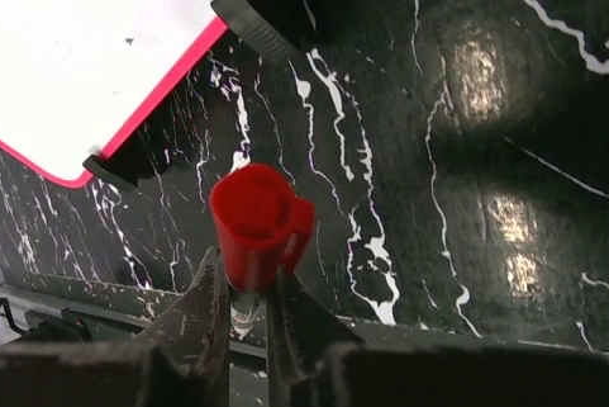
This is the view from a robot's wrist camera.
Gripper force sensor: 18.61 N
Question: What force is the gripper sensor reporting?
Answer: 18.61 N

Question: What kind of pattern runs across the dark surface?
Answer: White, marble-like veins

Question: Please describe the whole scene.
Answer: A gripper reaches in from the bottom of the view, with a red cup-like object at its fingertips. Below is a dark, shiny surface with pale veins. A white panel with a pinkish-red edge and black corner pieces sits at the upper left.

Question: Measure the gap from the fingertips to the spot seen at (261, 225).
Answer: approx. 6.8 centimeters

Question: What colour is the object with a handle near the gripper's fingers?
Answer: It is red.

